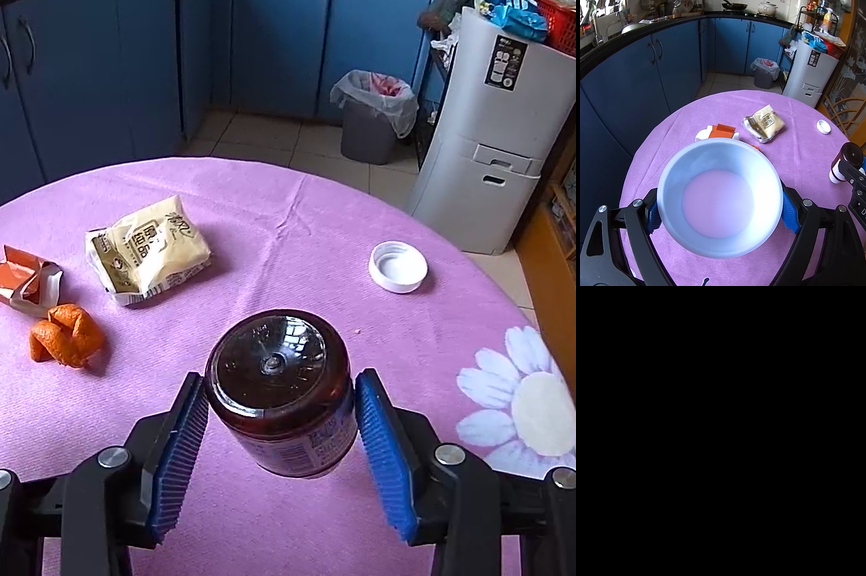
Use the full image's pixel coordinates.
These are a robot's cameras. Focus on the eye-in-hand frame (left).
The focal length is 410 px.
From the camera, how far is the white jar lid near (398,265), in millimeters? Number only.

281

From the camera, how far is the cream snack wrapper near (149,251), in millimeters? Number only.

251

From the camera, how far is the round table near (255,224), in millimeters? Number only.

305

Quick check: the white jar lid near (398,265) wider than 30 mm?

Yes

